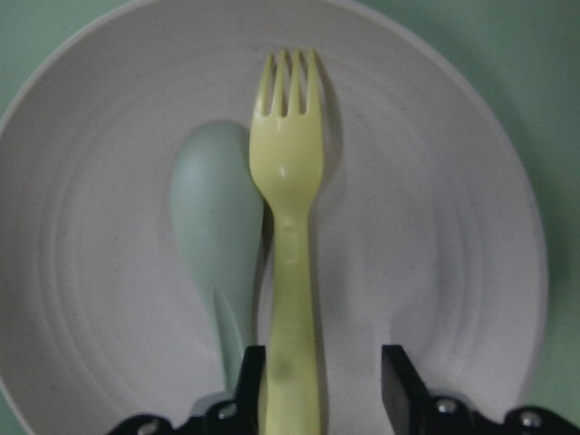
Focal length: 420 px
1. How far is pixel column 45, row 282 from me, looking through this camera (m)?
0.170 m.
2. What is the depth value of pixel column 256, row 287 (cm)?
16.5 cm.
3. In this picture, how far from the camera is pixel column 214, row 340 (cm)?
17.0 cm.
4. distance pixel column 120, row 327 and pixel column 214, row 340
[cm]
4.0 cm.
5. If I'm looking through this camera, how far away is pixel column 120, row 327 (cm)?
17.4 cm.
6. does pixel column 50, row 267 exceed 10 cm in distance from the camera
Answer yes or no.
Yes.
